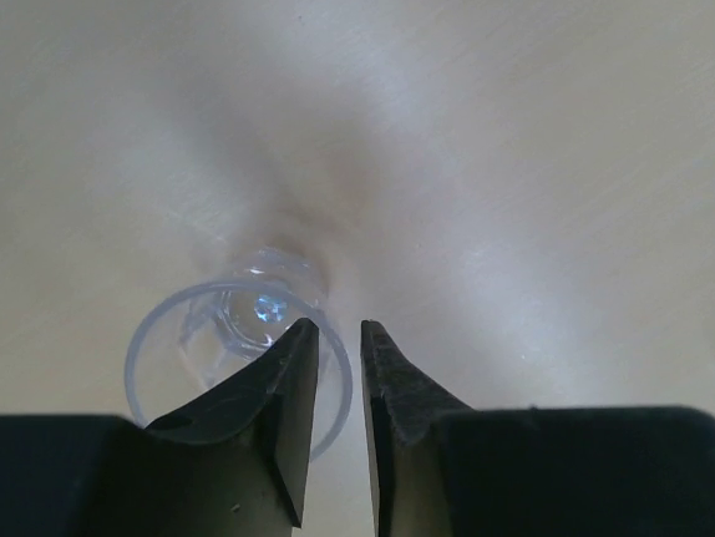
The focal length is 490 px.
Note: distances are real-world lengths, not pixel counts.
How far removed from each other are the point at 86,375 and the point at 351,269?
12.6 centimetres

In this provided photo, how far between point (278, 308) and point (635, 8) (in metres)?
0.178

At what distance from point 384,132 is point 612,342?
0.448 ft

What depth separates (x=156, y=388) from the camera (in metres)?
0.214

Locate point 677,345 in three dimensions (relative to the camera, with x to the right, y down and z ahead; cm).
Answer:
(14.4, 3.5, 21.7)

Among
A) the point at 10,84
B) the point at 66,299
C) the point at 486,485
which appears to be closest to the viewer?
the point at 486,485

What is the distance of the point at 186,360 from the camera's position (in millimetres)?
210

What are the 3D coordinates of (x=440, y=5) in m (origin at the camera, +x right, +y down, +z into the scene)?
(0.030, -0.095, 0.176)

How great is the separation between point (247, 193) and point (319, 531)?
6.64 inches

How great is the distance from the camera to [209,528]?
0.053 m

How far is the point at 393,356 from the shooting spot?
0.109 meters

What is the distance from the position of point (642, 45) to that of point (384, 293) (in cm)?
13.6

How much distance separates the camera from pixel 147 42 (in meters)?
0.176

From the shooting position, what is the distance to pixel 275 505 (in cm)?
7.4

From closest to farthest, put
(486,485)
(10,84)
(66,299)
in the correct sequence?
(486,485), (10,84), (66,299)

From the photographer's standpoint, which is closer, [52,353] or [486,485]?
[486,485]

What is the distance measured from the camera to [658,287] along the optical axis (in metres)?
0.209

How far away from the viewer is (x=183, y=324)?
205 millimetres

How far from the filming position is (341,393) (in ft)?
0.715

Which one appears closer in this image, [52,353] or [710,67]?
[710,67]

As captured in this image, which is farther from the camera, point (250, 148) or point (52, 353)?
point (52, 353)

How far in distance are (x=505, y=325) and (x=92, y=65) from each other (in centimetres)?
19.2

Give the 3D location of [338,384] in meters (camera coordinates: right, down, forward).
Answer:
(-0.009, 0.052, 0.216)
